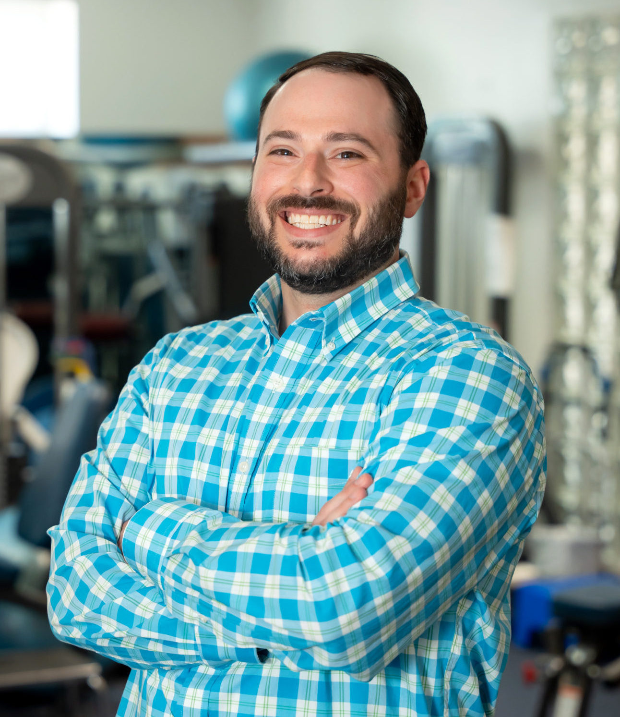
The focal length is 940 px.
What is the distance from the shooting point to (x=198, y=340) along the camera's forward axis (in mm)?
1364

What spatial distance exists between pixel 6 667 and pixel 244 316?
1376mm

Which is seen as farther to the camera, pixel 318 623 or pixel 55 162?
pixel 55 162

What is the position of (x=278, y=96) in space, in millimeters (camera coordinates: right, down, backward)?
(-44, -360, -1291)

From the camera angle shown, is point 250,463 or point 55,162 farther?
point 55,162

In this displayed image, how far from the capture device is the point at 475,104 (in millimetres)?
5031

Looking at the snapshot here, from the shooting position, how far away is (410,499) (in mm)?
994

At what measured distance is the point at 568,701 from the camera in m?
2.66

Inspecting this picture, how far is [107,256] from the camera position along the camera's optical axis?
7273mm

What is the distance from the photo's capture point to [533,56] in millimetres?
4719

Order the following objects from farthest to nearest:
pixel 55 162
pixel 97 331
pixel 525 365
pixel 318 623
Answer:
1. pixel 97 331
2. pixel 55 162
3. pixel 525 365
4. pixel 318 623

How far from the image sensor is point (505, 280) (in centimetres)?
444

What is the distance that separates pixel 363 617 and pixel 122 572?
35 cm

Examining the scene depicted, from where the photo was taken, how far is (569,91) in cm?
447

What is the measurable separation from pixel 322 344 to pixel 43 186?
116 inches

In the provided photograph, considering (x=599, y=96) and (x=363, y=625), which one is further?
(x=599, y=96)

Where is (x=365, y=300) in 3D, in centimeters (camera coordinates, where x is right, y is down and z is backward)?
(7, -8, -123)

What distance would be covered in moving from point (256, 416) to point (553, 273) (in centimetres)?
369

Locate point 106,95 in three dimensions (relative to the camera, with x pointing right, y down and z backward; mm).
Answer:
(-1611, -2075, -7414)

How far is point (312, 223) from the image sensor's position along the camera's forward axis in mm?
1222

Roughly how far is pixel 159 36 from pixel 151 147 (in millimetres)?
882

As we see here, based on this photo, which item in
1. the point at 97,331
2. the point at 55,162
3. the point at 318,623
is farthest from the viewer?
the point at 97,331

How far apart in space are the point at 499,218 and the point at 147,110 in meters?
4.04
